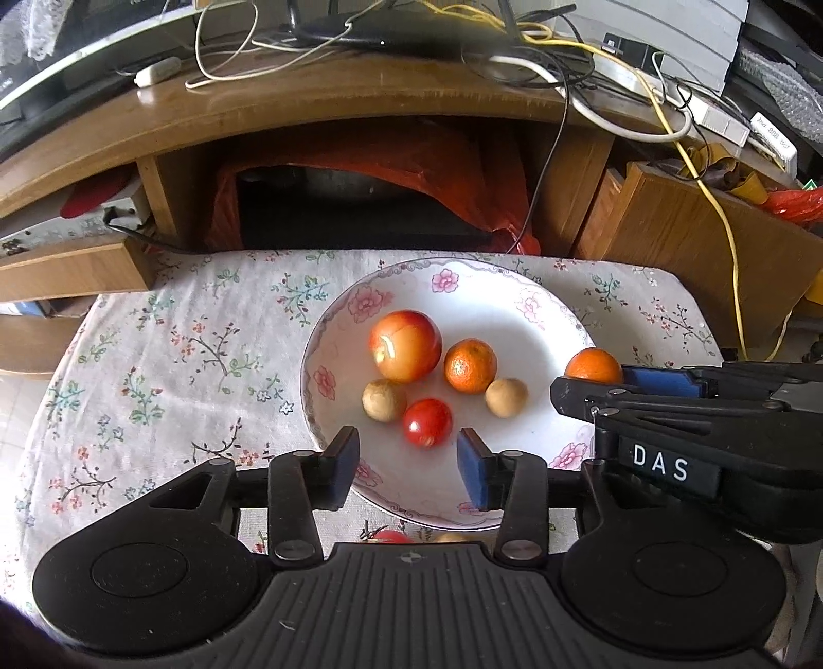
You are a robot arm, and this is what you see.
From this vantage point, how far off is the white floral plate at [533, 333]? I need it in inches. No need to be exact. roughly 10 inches
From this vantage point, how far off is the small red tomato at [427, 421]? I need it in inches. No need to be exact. roughly 8 inches
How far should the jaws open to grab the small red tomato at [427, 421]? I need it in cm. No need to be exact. roughly 3 centimeters
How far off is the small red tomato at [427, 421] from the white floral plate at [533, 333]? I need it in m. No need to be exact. roughly 0.11 meters
